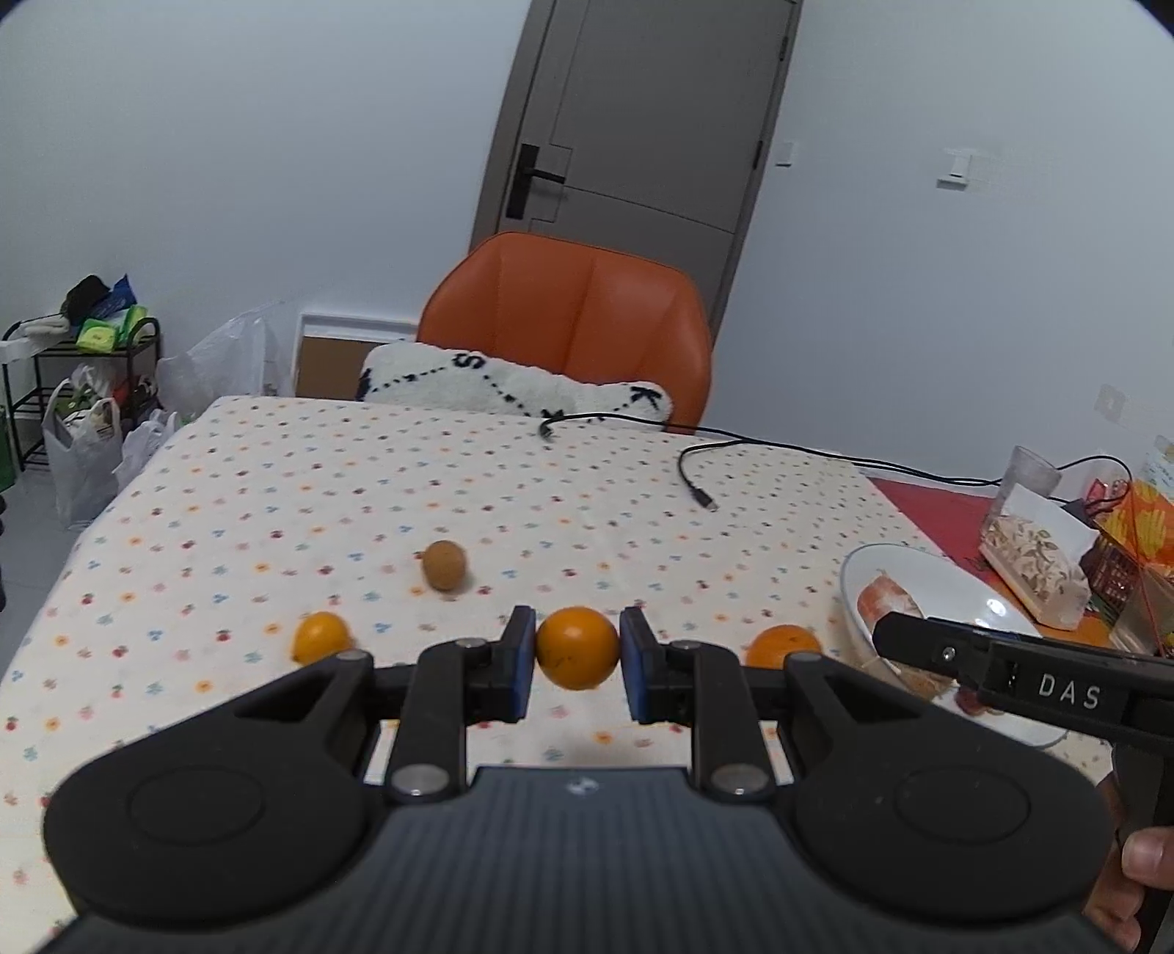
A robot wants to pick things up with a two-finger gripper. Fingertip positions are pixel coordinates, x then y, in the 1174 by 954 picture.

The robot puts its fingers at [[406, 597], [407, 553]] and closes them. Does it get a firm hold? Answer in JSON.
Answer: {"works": false, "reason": "slips"}

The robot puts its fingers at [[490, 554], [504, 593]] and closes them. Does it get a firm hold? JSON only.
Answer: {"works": false, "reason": "misses"}

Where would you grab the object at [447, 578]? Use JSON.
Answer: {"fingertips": [[396, 597], [485, 555]]}

